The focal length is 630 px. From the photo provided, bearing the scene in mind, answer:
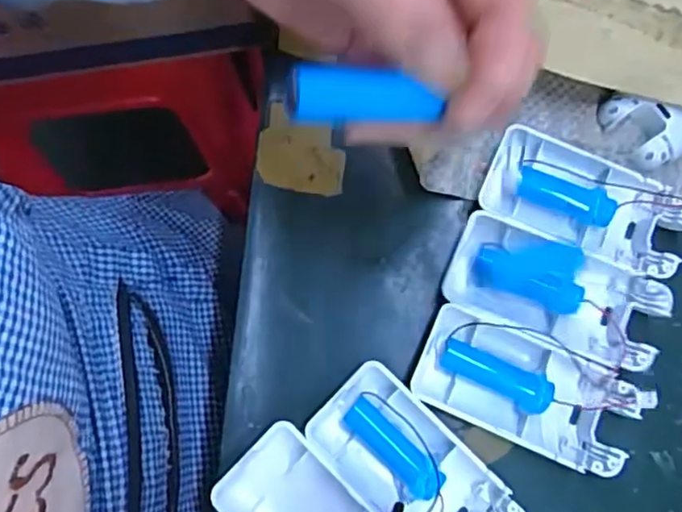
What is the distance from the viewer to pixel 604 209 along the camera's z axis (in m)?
0.285

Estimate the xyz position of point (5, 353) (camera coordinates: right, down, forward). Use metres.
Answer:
(-0.108, 0.031, 0.204)

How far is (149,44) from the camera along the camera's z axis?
0.560 metres

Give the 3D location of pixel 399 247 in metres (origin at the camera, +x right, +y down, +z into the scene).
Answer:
(0.027, -0.004, 0.293)

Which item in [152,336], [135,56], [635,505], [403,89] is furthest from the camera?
[135,56]

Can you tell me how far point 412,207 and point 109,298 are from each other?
0.555 feet

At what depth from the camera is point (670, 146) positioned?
29.0 centimetres

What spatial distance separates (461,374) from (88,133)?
576 mm

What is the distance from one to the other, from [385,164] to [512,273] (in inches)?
3.09

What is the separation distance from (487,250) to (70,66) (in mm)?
453

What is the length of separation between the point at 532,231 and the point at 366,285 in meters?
0.079

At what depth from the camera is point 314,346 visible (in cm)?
28.6

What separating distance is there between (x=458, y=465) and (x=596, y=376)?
0.233 ft

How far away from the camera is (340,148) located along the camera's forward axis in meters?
0.307

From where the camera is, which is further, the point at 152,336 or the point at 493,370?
the point at 152,336

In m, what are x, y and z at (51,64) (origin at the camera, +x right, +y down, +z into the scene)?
(-0.257, -0.170, 0.556)

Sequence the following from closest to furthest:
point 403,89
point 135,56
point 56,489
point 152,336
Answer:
point 403,89
point 56,489
point 152,336
point 135,56

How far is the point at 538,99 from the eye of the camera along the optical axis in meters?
0.308

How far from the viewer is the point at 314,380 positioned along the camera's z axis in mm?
283

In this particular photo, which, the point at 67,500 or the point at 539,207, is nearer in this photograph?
the point at 67,500

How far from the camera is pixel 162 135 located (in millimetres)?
720

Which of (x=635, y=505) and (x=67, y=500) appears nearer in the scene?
(x=67, y=500)

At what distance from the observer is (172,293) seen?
38.1cm
